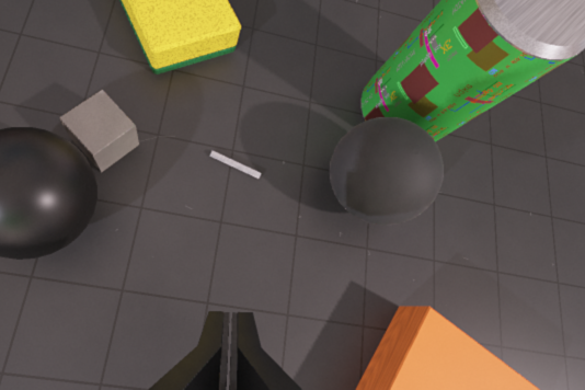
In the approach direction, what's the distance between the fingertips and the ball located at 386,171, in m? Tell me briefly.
Estimated 0.085 metres.
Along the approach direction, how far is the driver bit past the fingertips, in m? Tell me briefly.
That'd be 0.133 metres.
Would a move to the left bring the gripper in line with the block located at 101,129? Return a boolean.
true
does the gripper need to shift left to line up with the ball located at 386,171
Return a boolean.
false
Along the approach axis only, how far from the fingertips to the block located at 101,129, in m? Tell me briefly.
About 0.103 metres along the axis.
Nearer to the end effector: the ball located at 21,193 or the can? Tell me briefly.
The nearer one: the ball.
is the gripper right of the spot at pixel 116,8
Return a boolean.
true
